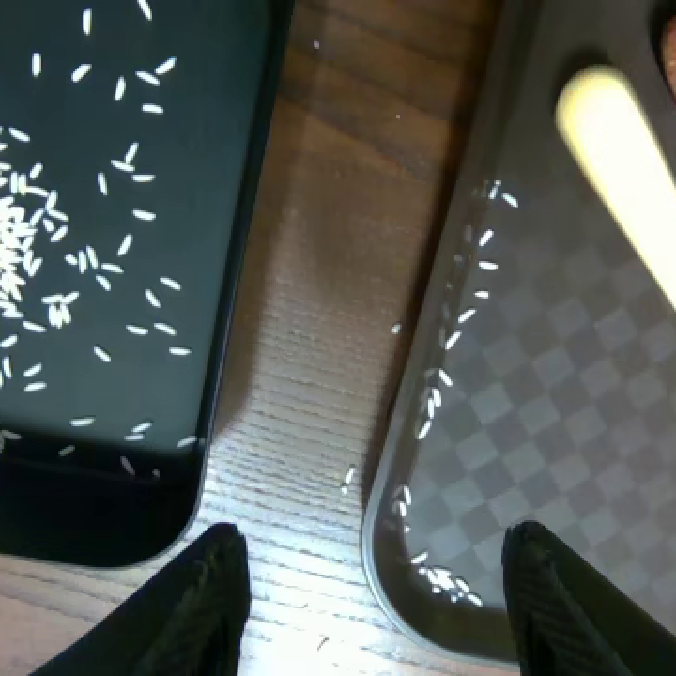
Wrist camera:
The black tray at 25,504 is located 0.14m from the end effector's fingertips.
